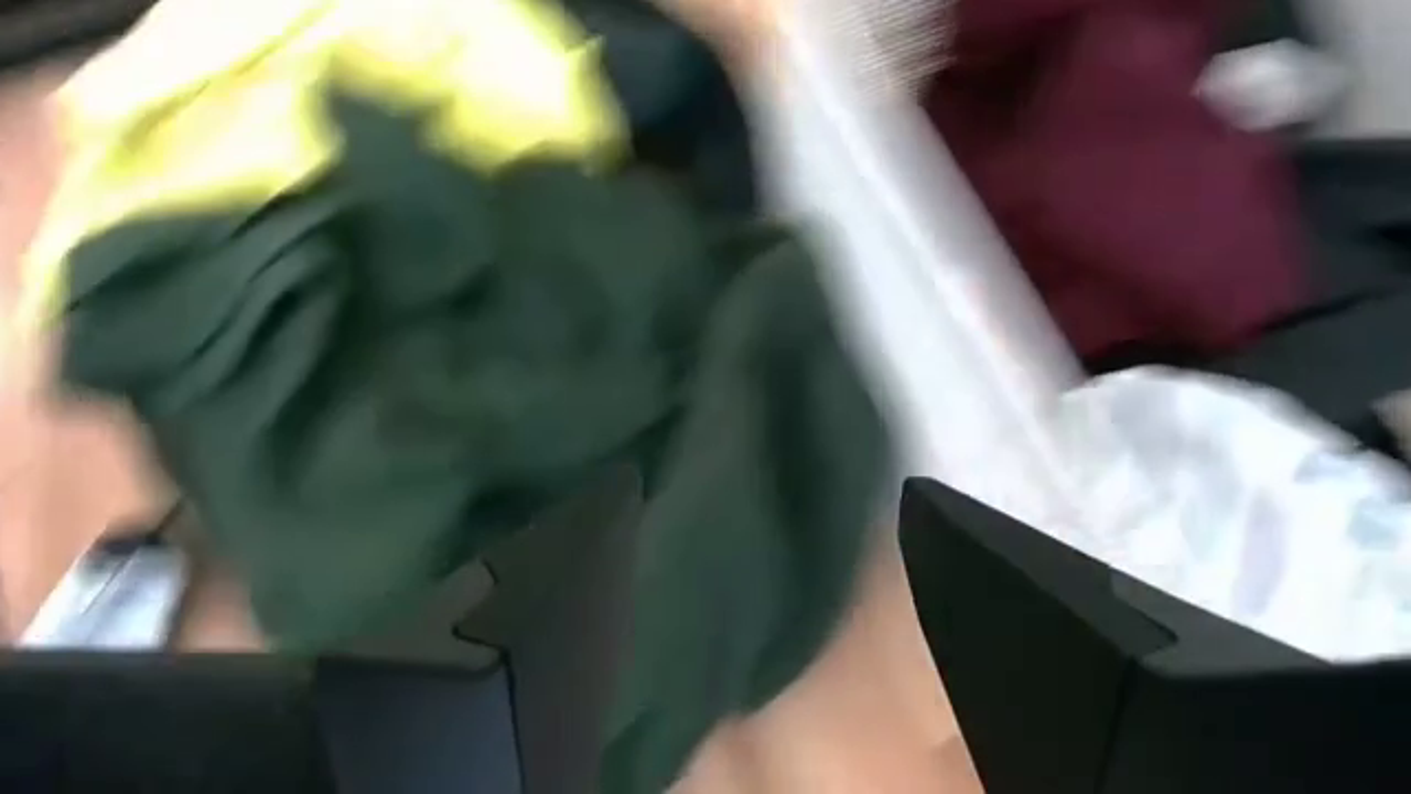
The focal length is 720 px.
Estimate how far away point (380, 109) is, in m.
0.272
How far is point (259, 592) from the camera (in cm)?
24.5
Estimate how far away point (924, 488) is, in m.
0.100
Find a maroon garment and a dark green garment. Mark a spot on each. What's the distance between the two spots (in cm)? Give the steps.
Maroon garment: pixel (1134, 195), depth ≈ 25.1 cm
Dark green garment: pixel (400, 345), depth ≈ 25.8 cm
Difference across the image ≈ 26.7 cm
Depth difference = 25.8 − 25.1 = 0.7 cm
Straight-line distance = √(difference across the image² + depth difference²) = √(26.7² + 0.7²) = 26.7 cm
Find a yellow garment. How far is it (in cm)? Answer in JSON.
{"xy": [199, 133], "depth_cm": 30.5}
